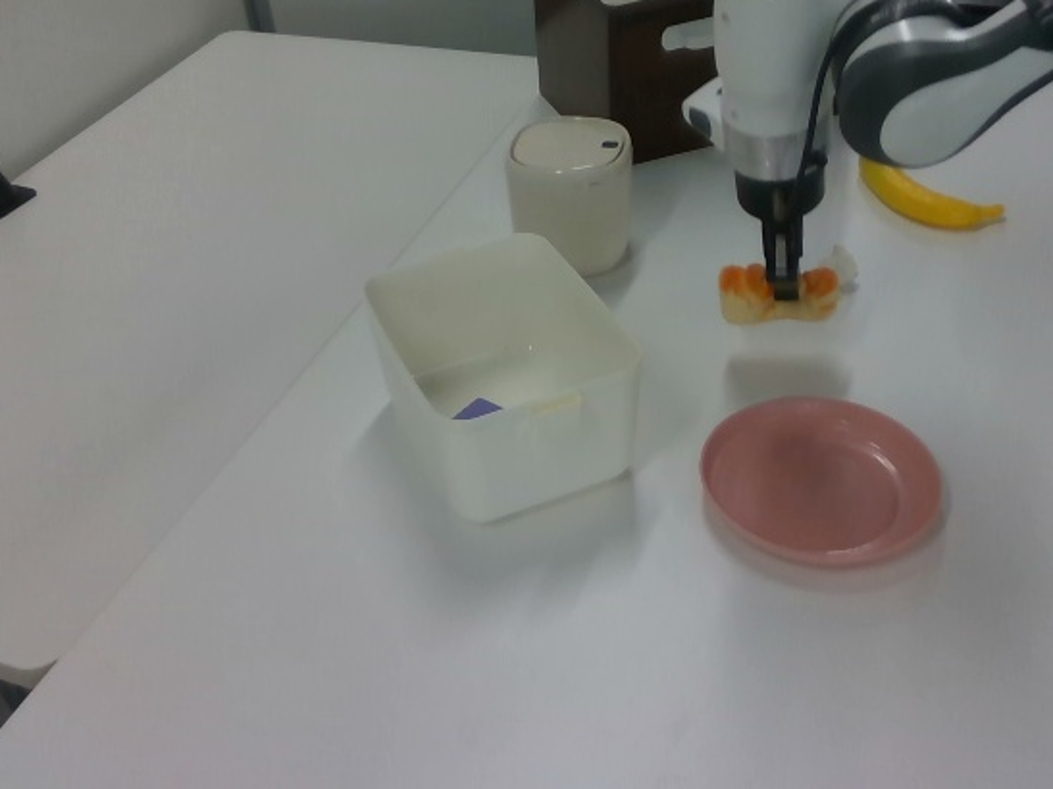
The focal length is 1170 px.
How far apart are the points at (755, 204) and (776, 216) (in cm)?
2.0
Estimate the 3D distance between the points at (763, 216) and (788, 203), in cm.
2.7
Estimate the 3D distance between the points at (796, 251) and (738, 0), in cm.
27.7
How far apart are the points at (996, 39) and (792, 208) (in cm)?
24.4
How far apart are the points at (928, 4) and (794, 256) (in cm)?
28.2
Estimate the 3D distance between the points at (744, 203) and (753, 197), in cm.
1.9
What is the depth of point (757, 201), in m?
0.983
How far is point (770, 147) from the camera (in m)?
0.921
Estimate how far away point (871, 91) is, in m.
0.800
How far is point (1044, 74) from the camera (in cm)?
78.6
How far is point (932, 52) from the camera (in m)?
0.784
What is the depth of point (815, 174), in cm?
96.6
